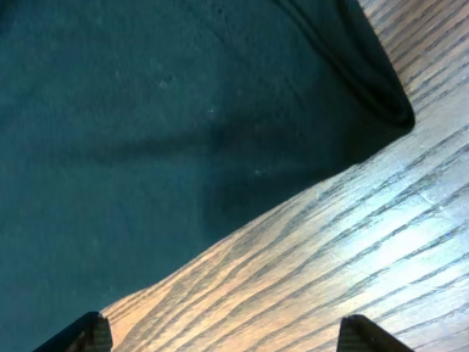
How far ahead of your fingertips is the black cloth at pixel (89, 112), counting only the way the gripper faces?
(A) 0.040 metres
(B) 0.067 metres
B
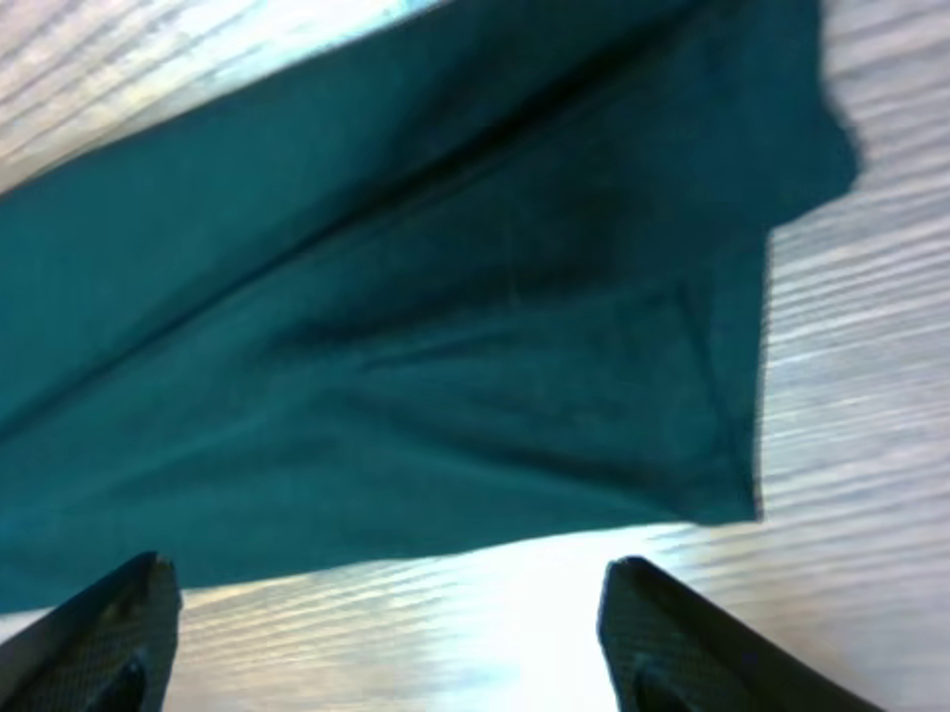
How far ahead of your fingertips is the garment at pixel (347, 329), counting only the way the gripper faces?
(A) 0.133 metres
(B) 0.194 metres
A
